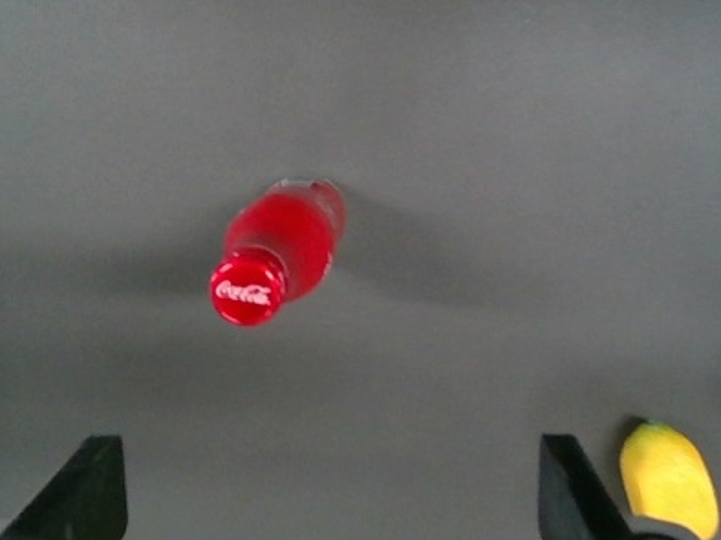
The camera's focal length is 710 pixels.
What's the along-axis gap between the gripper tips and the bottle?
144 millimetres
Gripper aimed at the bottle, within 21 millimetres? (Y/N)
N
